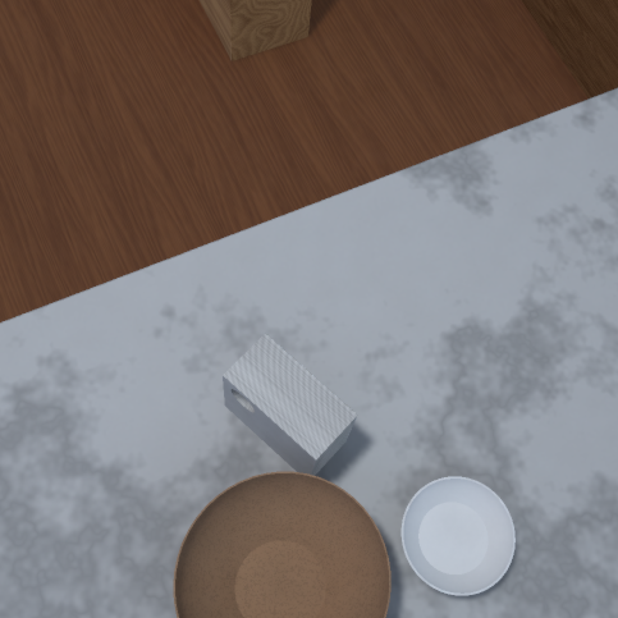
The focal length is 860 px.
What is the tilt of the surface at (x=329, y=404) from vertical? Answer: About 90 degrees
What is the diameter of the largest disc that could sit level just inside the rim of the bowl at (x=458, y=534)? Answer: About 82 mm
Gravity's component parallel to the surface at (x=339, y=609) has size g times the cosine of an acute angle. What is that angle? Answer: About 45 degrees
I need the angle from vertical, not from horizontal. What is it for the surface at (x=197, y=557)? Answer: About 32 degrees
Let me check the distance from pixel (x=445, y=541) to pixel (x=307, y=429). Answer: About 145 mm
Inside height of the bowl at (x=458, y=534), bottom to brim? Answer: About 17 mm
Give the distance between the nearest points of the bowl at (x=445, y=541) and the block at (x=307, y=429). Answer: About 66 mm
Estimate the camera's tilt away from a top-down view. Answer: About 23 degrees
